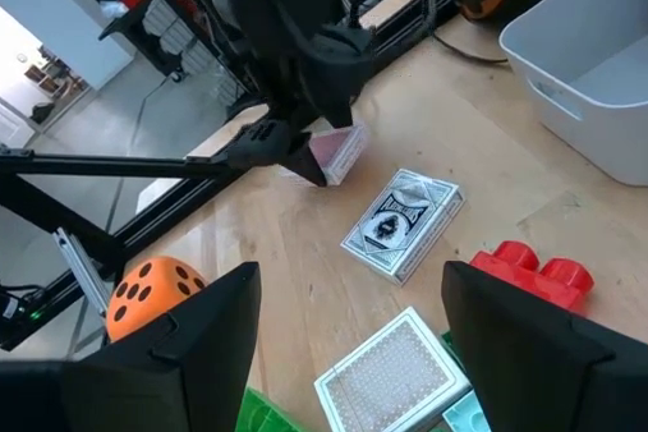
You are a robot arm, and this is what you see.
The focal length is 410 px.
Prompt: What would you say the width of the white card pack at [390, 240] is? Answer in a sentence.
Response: Width-wise, the white card pack at [390, 240] comes in at 90 millimeters.

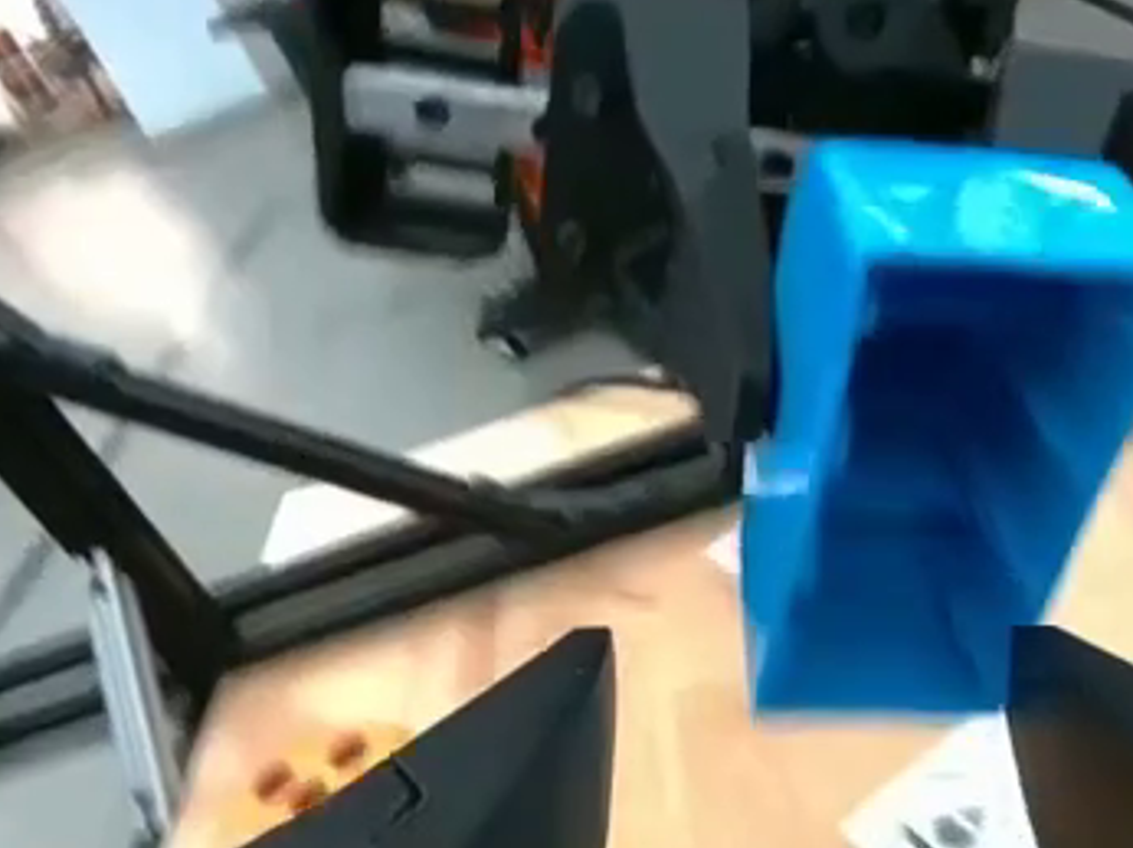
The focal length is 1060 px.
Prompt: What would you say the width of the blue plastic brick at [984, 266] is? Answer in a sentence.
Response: Width-wise, the blue plastic brick at [984, 266] comes in at 36 millimeters.

